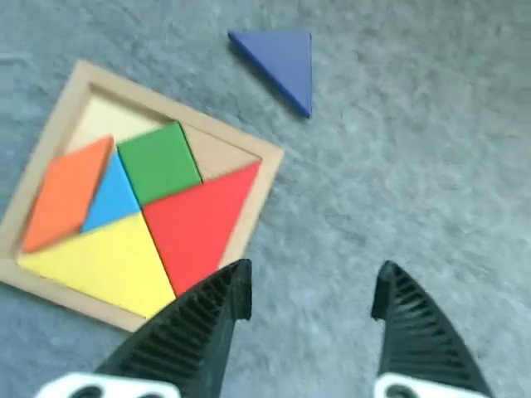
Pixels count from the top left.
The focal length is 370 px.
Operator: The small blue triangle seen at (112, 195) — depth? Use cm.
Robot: 19.6 cm.
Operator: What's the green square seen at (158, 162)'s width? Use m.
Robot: 0.035 m.
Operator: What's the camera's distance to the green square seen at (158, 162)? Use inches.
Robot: 7.8 in.
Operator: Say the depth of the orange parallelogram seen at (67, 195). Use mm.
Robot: 194 mm.
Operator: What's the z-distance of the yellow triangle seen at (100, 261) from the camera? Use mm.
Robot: 194 mm.
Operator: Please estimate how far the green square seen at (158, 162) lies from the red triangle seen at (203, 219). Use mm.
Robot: 38 mm.
